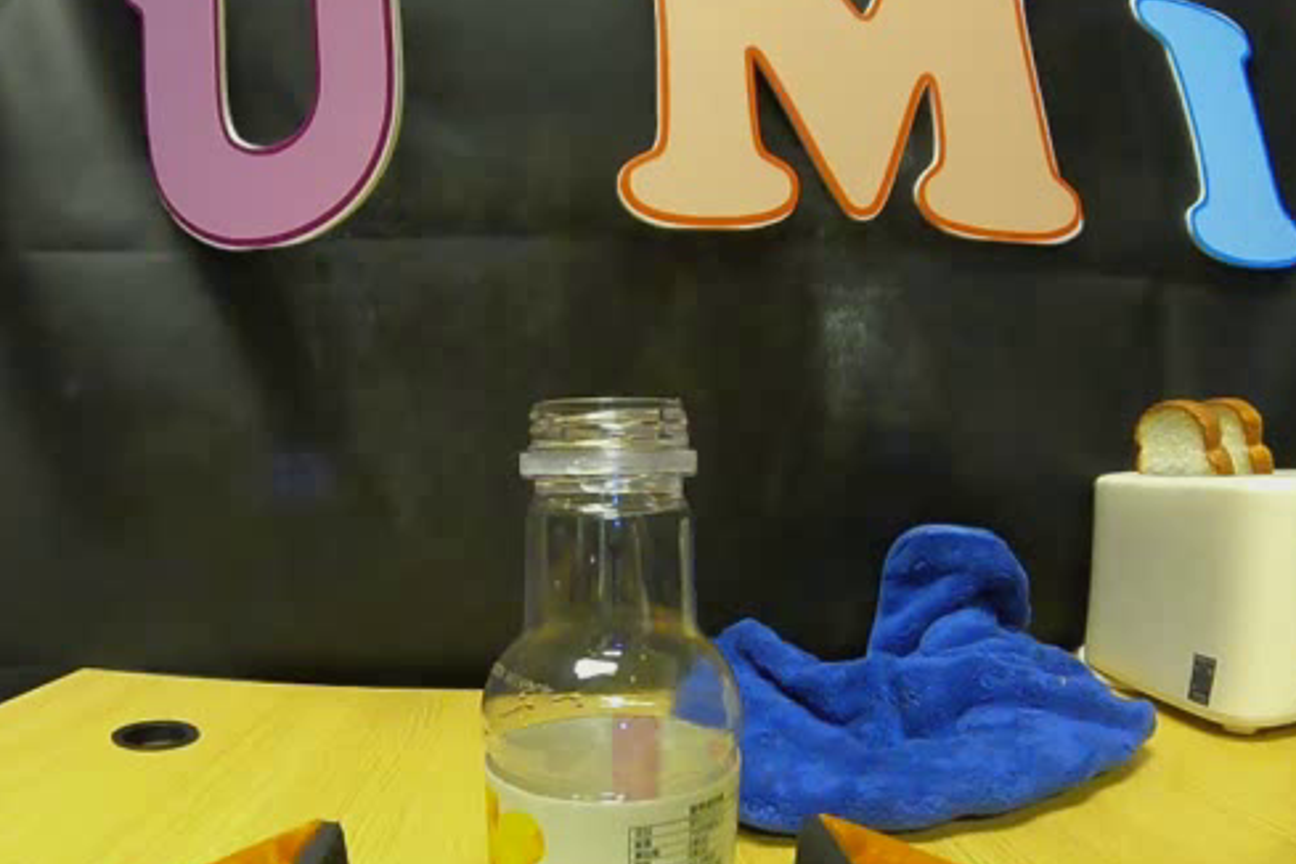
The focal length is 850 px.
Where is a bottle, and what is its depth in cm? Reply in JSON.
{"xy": [610, 714], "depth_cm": 15.6}
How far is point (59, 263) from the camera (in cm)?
50.6
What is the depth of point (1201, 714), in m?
0.355
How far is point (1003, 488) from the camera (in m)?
0.517
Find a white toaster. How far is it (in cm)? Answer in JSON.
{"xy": [1236, 555], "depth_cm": 34.4}
